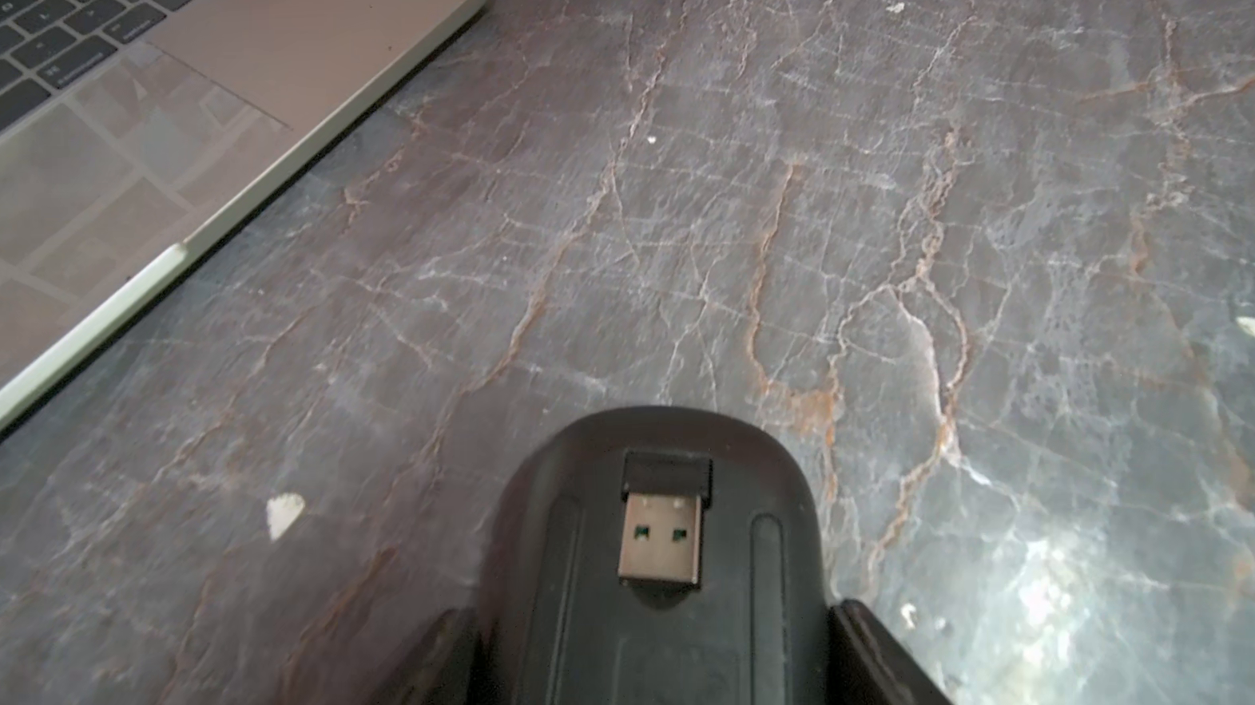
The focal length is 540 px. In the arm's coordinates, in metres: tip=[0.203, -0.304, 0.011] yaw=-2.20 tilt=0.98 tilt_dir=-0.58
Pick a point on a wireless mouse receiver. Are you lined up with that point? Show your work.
Wireless mouse receiver: pixel (660, 531)
Going straight down, the gripper lands at: (653, 629)
Offset right in the image ≈ 0.002 m
Offset up in the image ≈ 0.013 m
Image right, in the arm's axes = (cos(yaw), sin(yaw)) = (cos(-2.20), sin(-2.20)) = (-0.589, -0.808)
Image up, in the arm's axes = (-sin(yaw), cos(yaw)) = (0.808, -0.589)
Move = offset right × image right + offset up × image up = 0.002 × (-0.589, -0.808) + 0.013 × (0.808, -0.589) = (0.009, -0.009) m
Target = tip + move = (0.203, -0.304) + (0.009, -0.009) = (0.212, -0.313) m
Distance to move = √(0.009² + (-0.009)²) = 0.013 m
Lined up (within 0.02 m)? 0.013 < 0.02, so yes
